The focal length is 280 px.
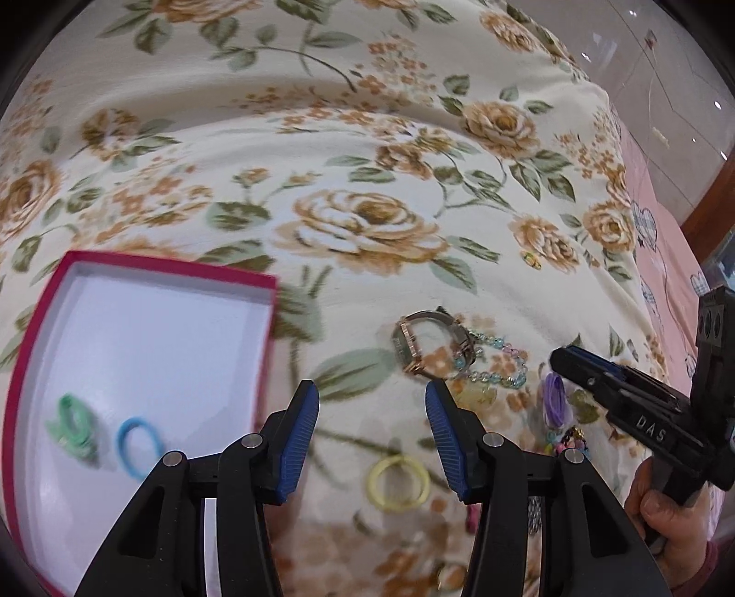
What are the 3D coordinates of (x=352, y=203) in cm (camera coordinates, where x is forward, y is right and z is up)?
(27.3, -2.1, 11.3)

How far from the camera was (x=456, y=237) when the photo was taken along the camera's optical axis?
0.290 metres

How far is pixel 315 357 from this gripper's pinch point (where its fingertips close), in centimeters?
7.0

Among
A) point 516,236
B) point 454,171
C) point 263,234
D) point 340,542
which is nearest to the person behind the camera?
point 340,542

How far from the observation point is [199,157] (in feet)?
0.842

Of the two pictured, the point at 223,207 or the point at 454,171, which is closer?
the point at 223,207

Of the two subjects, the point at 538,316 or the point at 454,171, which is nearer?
the point at 538,316

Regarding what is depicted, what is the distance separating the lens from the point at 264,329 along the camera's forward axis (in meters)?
0.187

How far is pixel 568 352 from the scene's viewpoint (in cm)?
16.1

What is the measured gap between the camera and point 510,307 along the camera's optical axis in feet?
0.840

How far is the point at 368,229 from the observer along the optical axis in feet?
0.848

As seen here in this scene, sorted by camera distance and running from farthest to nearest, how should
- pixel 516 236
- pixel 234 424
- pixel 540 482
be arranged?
pixel 516 236, pixel 234 424, pixel 540 482

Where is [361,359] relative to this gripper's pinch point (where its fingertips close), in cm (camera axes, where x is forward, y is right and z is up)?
(6.5, -0.8, 0.3)

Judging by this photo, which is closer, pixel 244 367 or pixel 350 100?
pixel 244 367

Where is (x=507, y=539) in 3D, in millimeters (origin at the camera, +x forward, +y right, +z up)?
(40, 28, -47)

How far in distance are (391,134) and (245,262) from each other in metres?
0.311

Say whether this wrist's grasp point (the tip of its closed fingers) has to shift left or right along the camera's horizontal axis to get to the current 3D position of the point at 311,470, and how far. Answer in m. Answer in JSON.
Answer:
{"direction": "left", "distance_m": 0.036}

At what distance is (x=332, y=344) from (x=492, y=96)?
0.557 m

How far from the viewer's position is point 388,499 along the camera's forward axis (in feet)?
0.475

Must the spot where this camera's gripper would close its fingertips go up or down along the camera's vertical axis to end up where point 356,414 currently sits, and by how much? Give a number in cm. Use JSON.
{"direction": "down", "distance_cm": 2.9}

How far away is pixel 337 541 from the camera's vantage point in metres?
0.123

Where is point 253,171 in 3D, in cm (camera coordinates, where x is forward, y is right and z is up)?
(26.7, -13.2, 15.9)

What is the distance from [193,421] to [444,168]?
425mm

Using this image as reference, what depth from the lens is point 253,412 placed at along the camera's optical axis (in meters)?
0.149

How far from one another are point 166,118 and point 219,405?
0.399 metres

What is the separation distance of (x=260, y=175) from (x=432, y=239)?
19.9cm

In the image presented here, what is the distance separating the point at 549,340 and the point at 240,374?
0.916 ft
